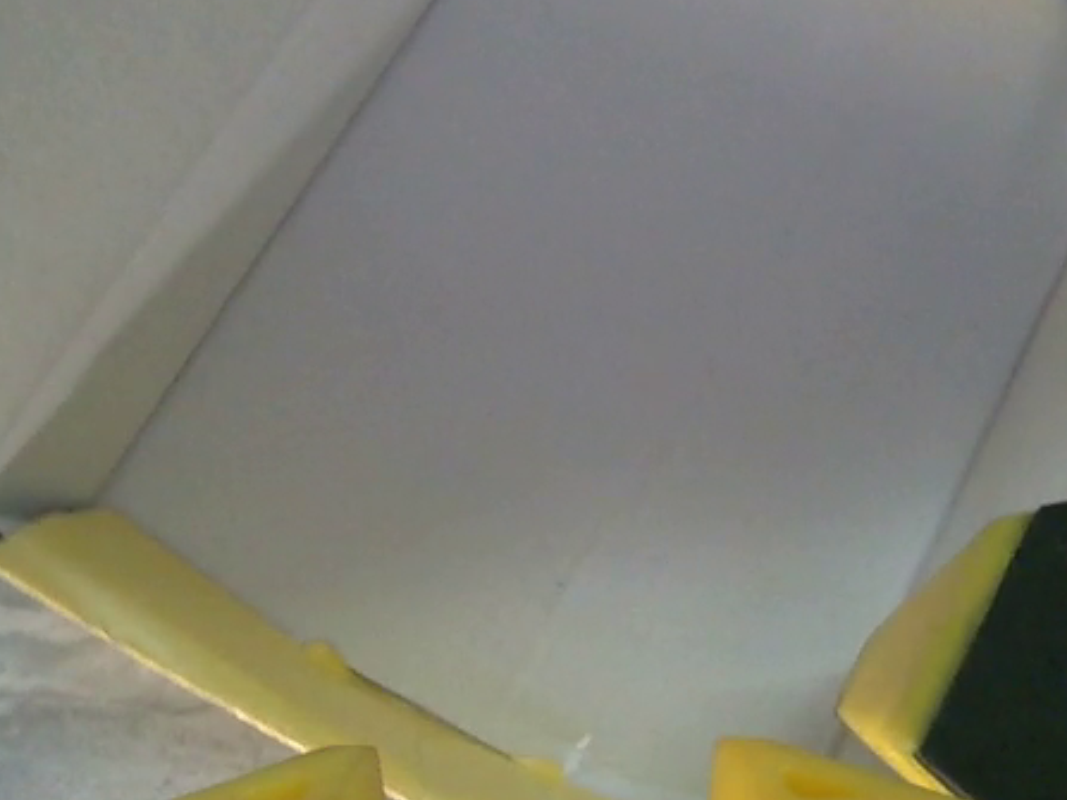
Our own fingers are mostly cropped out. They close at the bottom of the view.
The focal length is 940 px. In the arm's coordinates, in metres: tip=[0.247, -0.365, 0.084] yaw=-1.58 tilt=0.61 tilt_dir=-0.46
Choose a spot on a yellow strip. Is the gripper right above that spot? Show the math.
Yellow strip: pixel (89, 564)
Going straight down, the gripper lands at: (426, 687)
Error right in the image ≈ -0.051 m
Error up in the image ≈ 0.022 m
Image right, in the arm's axes = (cos(yaw), sin(yaw)) = (cos(-1.58), sin(-1.58)) = (-0.009, -1.000)
Image up, in the arm's axes = (-sin(yaw), cos(yaw)) = (1.000, -0.009)
Move = error right * image right + error up * image up = -0.051 * (-0.009, -1.000) + 0.022 * (1.000, -0.009) = (0.022, 0.051) m
New position = tip + move = (0.247, -0.365) + (0.022, 0.051) = (0.269, -0.314) m
Distance to move = sqrt(0.022^2 + 0.051^2) = 0.056 m
Lined up (within 0.02 m)? 0.056 >= 0.02, so no
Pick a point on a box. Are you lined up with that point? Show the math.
Box: pixel (571, 366)
Going straight down, the gripper lands at: (426, 687)
Error right in the image ≈ 0.024 m
Error up in the image ≈ 0.055 m
Image right, in the arm's axes = (cos(yaw), sin(yaw)) = (cos(-1.58), sin(-1.58)) = (-0.009, -1.000)
Image up, in the arm's axes = (-sin(yaw), cos(yaw)) = (1.000, -0.009)
Move = error right * image right + error up * image up = 0.024 * (-0.009, -1.000) + 0.055 * (1.000, -0.009) = (0.055, -0.024) m
New position = tip + move = (0.247, -0.365) + (0.055, -0.024) = (0.302, -0.389) m
Distance to move = sqrt(0.055^2 + (-0.024)^2) = 0.060 m
Lined up (within 0.02 m)? 0.060 >= 0.02, so no
